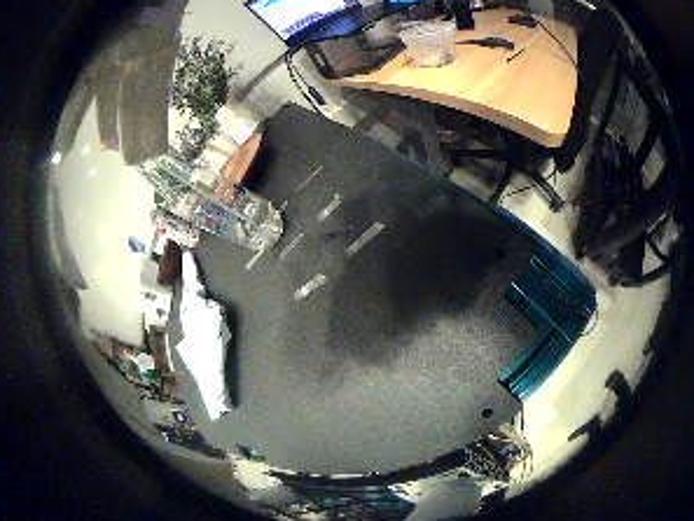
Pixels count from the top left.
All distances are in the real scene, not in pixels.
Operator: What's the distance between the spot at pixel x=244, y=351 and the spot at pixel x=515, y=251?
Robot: 34.6 cm
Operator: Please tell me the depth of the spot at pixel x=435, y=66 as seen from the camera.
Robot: 16.0 cm
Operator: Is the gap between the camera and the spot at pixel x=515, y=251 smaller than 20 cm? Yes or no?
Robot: yes
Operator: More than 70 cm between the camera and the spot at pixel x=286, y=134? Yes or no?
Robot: no
